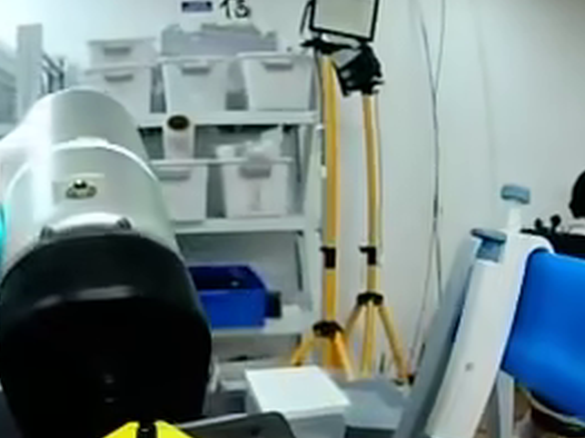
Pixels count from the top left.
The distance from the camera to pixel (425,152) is 100.7 in.
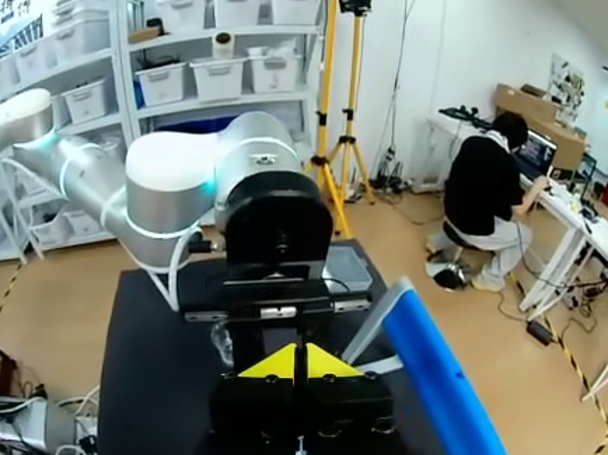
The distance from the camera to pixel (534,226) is 91.2 in.
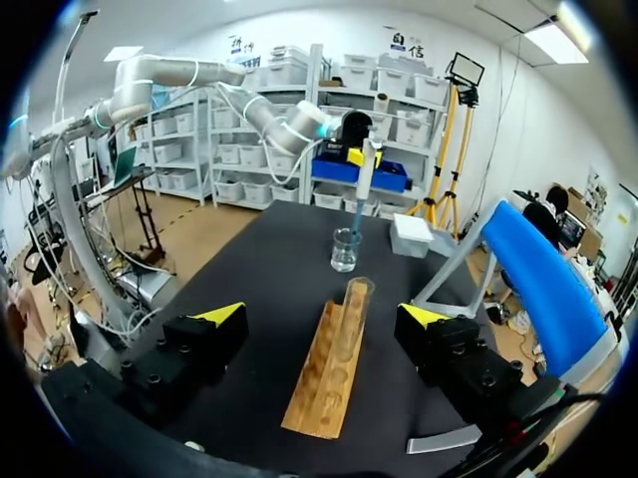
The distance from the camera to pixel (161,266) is 54.7 in.
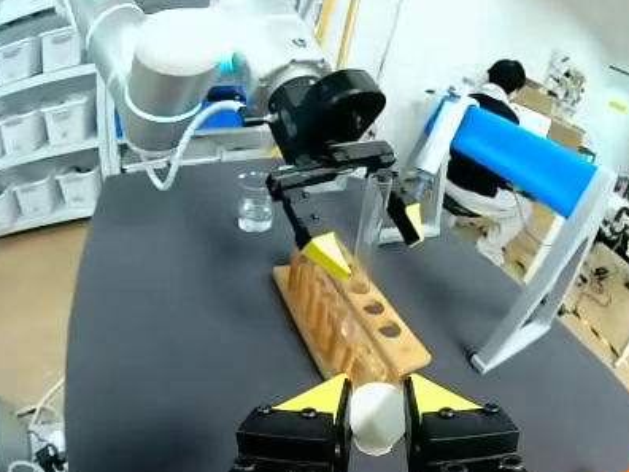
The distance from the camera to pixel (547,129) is 67.7 in.
